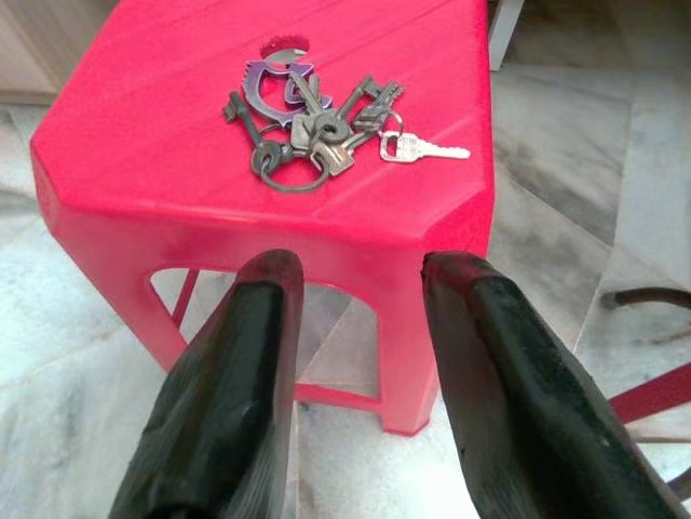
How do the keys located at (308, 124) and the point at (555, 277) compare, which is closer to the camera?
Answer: keys located at (308, 124)
